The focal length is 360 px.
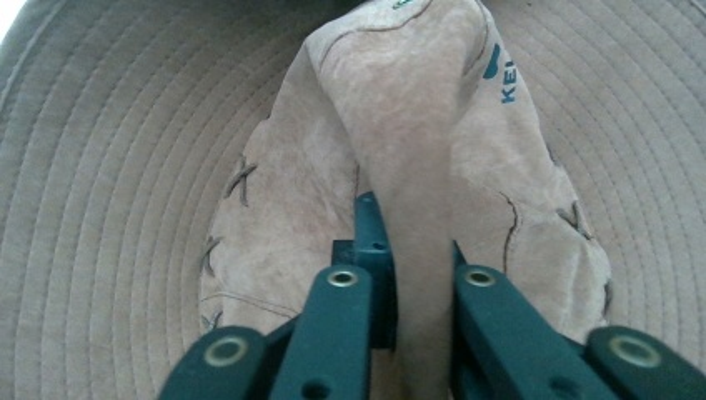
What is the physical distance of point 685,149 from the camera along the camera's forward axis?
17.4 cm

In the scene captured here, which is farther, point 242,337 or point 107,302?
point 107,302

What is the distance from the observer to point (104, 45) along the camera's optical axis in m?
0.148

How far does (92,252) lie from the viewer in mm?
162

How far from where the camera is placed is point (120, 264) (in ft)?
0.555

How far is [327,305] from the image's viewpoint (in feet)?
0.218

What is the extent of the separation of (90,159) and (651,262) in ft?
0.868

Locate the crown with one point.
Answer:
(417,150)

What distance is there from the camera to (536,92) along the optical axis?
19.2 cm

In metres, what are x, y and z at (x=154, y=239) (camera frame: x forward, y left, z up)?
(0.177, 0.098, -0.019)

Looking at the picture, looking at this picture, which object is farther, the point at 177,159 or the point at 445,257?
the point at 177,159

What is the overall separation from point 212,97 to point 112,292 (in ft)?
0.341

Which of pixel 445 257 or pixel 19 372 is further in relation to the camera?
pixel 19 372

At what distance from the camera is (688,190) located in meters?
0.172

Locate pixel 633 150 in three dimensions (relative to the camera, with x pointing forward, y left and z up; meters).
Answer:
(0.181, -0.141, 0.025)

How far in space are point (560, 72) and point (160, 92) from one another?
0.662ft

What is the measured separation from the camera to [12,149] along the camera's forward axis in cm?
14.0

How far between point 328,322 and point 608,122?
0.193 meters
